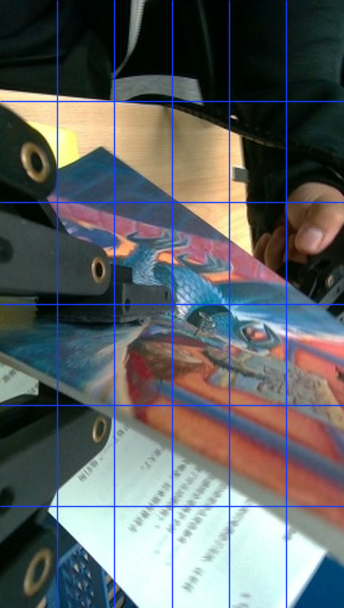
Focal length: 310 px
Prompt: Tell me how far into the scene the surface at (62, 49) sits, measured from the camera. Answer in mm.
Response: I'd estimate 285 mm.

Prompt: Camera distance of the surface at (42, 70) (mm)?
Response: Approximately 274 mm.

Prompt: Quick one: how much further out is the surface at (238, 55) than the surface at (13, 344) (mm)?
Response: It's 254 mm deeper.

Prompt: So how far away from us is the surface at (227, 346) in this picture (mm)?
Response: It's 110 mm away.

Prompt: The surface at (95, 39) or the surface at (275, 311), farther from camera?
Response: That would be the surface at (95, 39).

